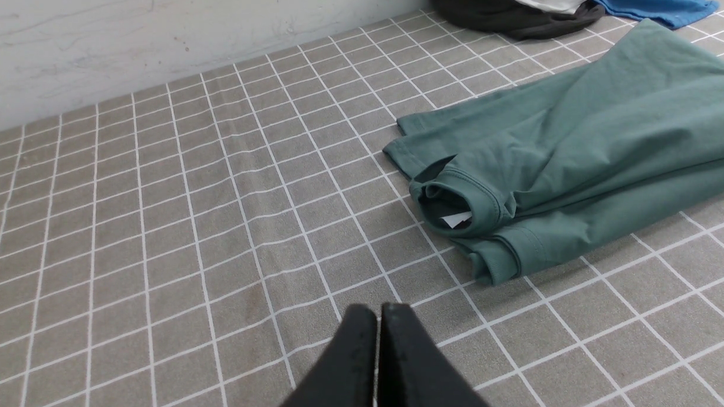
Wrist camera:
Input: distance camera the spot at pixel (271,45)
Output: Around 78.7cm.
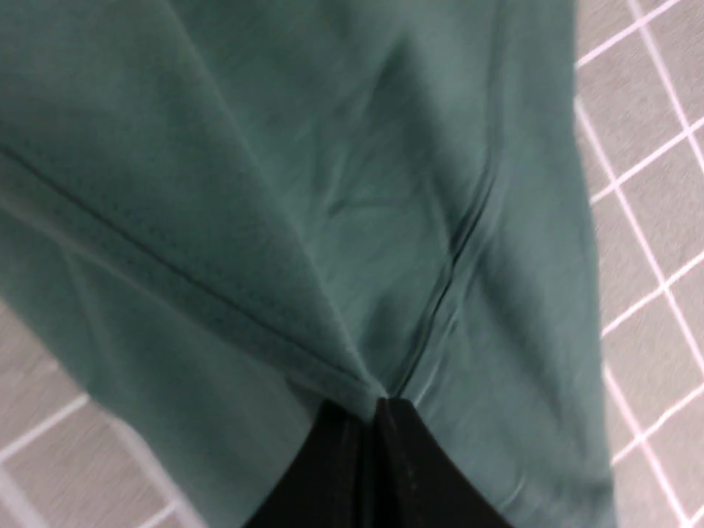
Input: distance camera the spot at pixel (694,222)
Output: Around 28.8cm.
